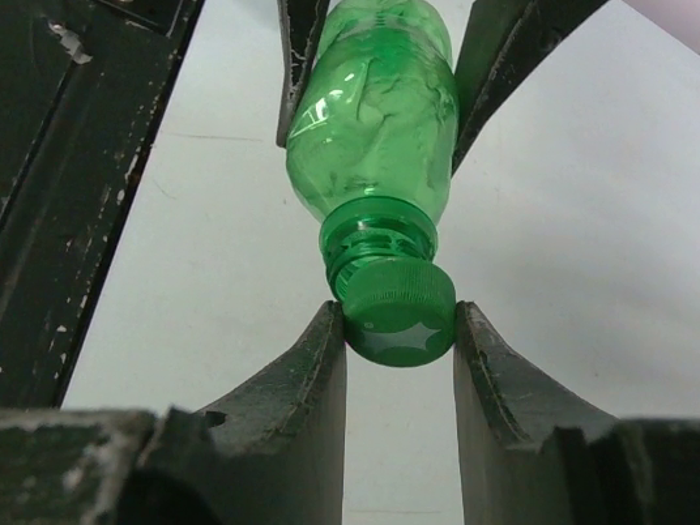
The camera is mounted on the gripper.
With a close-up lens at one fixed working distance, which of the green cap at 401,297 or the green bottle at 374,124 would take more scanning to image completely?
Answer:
the green bottle
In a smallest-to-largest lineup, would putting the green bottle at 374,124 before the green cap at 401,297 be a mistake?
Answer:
yes
